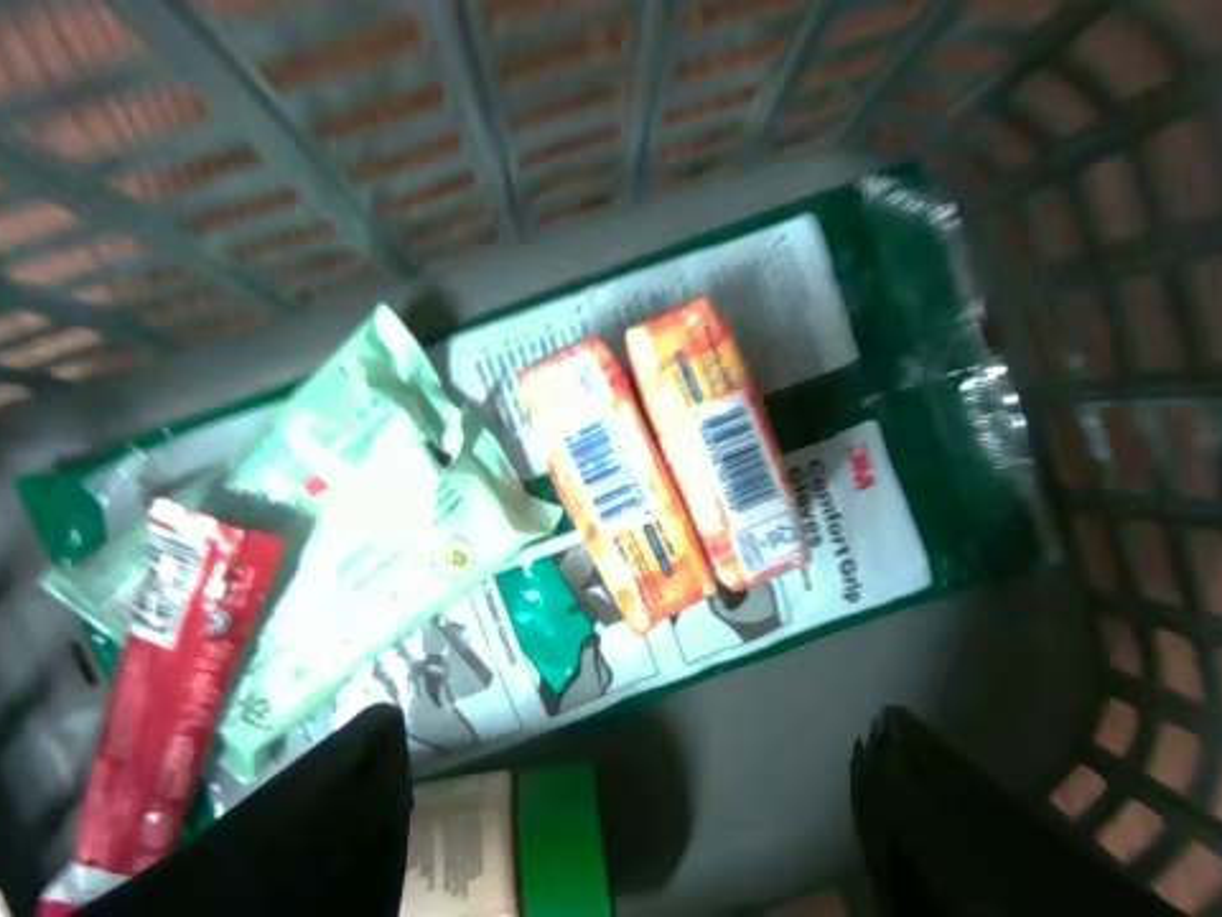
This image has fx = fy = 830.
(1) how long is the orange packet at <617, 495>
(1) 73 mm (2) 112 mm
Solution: 1
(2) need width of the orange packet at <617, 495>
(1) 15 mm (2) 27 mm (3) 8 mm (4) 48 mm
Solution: 2
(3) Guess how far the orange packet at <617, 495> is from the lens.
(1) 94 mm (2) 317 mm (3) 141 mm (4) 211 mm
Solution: 4
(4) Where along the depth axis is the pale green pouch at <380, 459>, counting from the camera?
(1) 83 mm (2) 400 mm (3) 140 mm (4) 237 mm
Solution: 4
